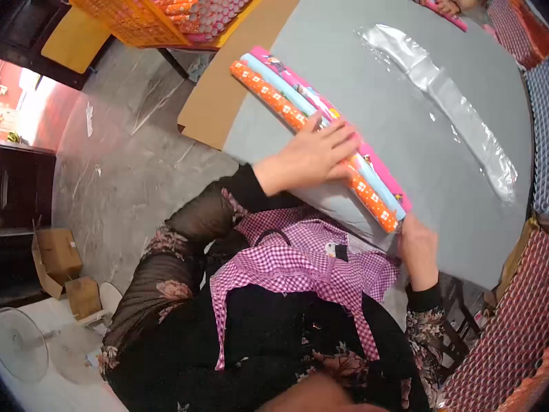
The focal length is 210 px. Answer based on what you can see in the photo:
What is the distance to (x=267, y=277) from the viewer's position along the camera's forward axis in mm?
260

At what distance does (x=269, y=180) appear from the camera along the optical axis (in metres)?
0.303

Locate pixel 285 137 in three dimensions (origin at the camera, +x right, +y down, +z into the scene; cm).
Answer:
(2.1, -12.9, 38.4)

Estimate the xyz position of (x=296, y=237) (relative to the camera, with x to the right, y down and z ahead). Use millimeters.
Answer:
(41, 60, 401)

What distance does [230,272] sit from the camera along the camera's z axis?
249 mm

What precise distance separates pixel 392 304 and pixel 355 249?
0.581 meters

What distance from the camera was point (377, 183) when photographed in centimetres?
33.8

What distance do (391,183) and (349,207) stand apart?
9.3 cm

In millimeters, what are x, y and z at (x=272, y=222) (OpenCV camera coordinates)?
(-4, 35, 453)

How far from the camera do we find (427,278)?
0.277 meters

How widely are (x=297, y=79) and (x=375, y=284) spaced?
1.518 ft

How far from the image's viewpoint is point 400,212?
33.3cm

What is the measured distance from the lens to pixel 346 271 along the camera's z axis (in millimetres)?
298

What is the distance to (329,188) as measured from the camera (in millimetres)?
386

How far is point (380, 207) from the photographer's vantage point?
0.330 meters
